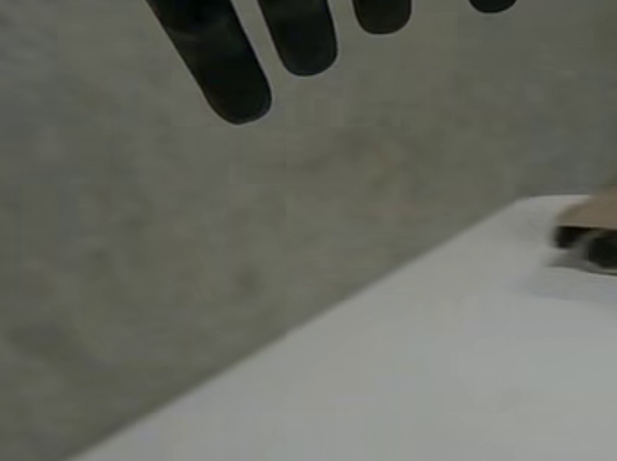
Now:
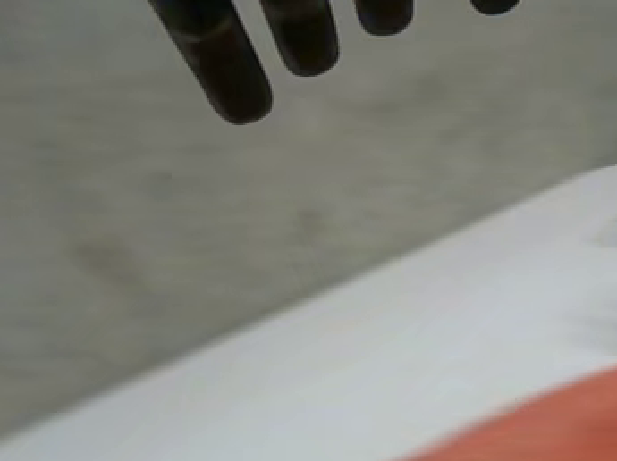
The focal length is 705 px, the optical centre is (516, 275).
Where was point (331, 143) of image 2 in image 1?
[259, 206]
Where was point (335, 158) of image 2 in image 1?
[264, 219]
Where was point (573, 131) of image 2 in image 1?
[491, 168]
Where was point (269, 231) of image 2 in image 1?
[203, 297]
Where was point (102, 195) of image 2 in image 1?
[35, 281]
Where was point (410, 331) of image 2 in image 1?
[351, 394]
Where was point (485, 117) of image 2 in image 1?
[407, 164]
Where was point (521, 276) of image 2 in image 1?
[451, 330]
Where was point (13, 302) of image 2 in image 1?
out of view
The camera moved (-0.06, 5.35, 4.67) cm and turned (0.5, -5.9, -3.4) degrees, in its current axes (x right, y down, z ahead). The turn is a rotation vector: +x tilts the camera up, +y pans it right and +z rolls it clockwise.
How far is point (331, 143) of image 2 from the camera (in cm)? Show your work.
Match in image 1: (259, 206)
Lens distortion: small
Corrected for the turn = (259, 206) rotated by (-0.5, 5.9, 3.4) degrees = (343, 202)
Disparity in y = 202 − 143 = 59 px
Pixels from centre = 202 − 275 = -73 px
Depth = (focal length × move down − pixels from centre × move ahead) ÷ disparity = (705 × 5.35 − (-73) × 4.67) ÷ 59 = (3771.75 − (-340.91)) ÷ 59 = 4112.66 ÷ 59 = 69.7 cm
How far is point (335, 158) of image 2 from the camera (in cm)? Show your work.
Match in image 1: (264, 219)
Lens distortion: small
Corrected for the turn = (264, 219) rotated by (-0.5, 5.9, 3.4) degrees = (347, 215)
Disparity in y = 215 − 158 = 57 px
Pixels from centre = 215 − 275 = -60 px
Depth = (focal length × move down − pixels from centre × move ahead) ÷ disparity = (705 × 5.35 − (-60) × 4.67) ÷ 57 = (3771.75 − (-280.2)) ÷ 57 = 4051.95 ÷ 57 = 71.1 cm
